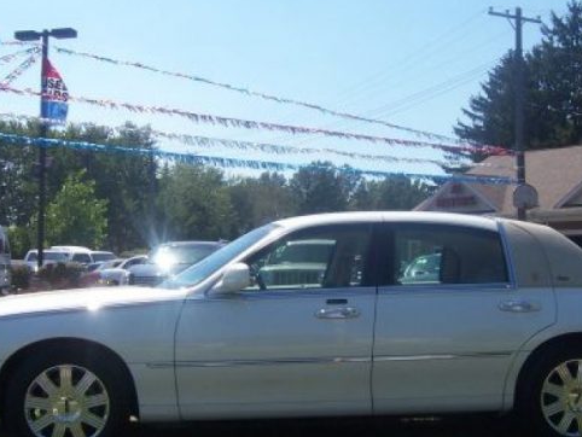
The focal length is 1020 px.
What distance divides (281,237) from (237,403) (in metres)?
1.10

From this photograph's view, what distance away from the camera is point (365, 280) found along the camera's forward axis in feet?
21.0

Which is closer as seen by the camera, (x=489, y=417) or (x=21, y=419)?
(x=21, y=419)

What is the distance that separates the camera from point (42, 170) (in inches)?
877

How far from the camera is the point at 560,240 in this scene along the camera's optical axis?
6769 millimetres

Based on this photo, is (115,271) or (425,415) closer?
(425,415)

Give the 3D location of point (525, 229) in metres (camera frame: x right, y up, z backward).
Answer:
(1.57, -0.08, -6.77)

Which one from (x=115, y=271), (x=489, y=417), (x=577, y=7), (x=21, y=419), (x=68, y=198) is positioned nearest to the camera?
(x=21, y=419)

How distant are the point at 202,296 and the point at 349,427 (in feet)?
5.27

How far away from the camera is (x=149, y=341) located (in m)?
6.10

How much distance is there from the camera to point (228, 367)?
610 centimetres

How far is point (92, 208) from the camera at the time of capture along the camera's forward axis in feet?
194

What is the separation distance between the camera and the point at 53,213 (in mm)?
58194

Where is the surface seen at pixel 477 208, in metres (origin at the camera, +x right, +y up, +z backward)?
(6.92, 0.38, -37.57)

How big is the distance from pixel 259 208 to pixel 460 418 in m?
64.7

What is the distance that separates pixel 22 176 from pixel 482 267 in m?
75.2

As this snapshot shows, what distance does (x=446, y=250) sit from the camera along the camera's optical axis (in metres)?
6.61

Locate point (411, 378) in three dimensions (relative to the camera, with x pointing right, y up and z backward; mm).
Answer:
(740, -985, -6248)

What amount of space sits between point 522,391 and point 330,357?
1.25 meters

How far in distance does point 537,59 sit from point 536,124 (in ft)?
16.8

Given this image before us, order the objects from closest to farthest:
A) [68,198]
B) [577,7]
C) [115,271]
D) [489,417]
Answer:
1. [489,417]
2. [115,271]
3. [68,198]
4. [577,7]

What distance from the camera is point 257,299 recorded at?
625cm

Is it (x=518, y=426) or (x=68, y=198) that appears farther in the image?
(x=68, y=198)
